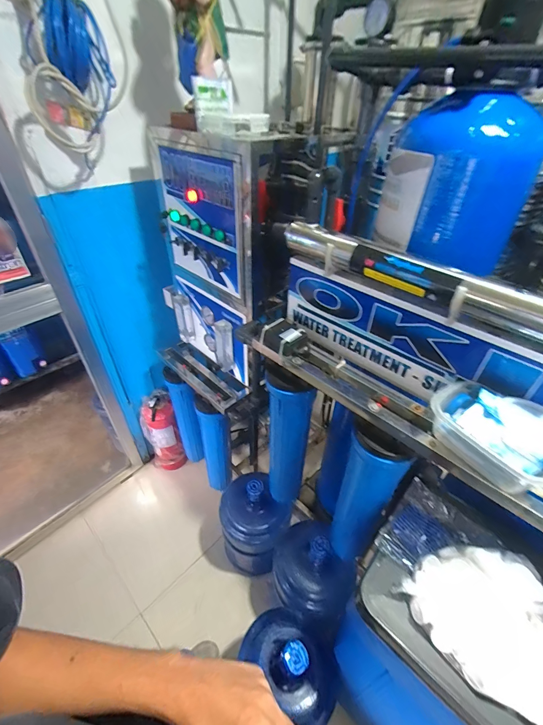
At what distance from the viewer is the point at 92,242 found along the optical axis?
97.4 centimetres

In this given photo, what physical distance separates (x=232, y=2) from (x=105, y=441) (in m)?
1.86

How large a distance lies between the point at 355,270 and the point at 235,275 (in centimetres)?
35.4

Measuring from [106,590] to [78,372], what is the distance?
1.16 metres

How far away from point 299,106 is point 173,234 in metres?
0.62

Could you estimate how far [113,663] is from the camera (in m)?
0.32

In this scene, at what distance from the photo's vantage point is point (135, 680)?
31.5 centimetres

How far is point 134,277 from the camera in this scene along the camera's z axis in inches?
43.80

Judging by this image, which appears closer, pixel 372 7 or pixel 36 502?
pixel 372 7

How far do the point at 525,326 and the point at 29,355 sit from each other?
6.842 feet

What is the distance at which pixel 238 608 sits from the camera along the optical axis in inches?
44.07

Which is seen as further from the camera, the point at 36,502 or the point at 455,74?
the point at 36,502

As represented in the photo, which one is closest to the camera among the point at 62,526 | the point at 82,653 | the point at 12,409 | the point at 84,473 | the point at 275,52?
the point at 82,653

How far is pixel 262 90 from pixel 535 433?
1.33m

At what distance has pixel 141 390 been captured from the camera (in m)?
1.33

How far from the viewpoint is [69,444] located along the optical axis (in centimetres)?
175.0

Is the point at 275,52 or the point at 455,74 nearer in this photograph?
the point at 455,74

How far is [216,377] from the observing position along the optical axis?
1.10 metres

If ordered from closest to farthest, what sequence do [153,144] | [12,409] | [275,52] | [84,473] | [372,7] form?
1. [372,7]
2. [153,144]
3. [275,52]
4. [84,473]
5. [12,409]

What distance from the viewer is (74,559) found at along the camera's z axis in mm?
1358

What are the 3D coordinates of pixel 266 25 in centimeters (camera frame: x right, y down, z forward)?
(-1.5, -105.8, 101.9)

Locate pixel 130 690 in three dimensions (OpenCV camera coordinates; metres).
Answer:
(-0.135, 0.314, 0.310)

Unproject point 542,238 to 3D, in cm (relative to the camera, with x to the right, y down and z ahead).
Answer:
(38.2, -17.4, 45.6)
